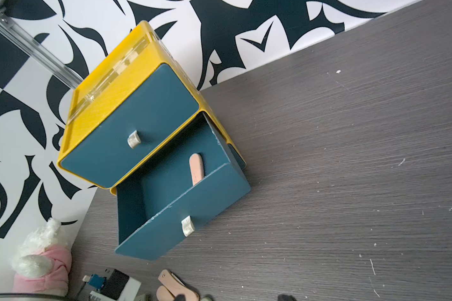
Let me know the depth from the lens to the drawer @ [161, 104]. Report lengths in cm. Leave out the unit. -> 26.6
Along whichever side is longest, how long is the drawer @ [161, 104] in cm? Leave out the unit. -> 17.8
